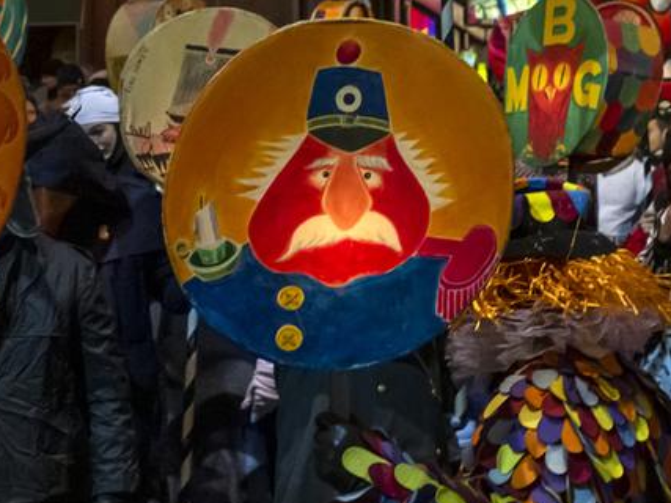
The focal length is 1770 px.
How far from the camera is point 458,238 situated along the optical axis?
357 cm

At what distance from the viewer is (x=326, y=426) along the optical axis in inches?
136

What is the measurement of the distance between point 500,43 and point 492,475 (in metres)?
6.85

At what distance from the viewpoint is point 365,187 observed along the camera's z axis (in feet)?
11.7

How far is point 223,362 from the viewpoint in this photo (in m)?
5.57

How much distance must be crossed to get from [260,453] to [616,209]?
4292 mm

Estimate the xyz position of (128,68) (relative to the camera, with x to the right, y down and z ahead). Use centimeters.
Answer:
(-65, -57, 552)

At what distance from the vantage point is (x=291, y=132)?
3530 millimetres

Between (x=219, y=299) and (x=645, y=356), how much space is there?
381 centimetres

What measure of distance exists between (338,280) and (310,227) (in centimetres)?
13

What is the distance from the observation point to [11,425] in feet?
15.5

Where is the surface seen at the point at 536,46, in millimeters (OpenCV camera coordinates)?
(877, -894, 7661)

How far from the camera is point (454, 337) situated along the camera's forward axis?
12.0 feet

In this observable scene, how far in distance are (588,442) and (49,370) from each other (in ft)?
6.26

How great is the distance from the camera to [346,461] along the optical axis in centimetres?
325

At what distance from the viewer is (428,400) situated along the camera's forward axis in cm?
494

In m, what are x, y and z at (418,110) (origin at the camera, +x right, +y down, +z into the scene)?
(0.17, -0.29, 3.59)
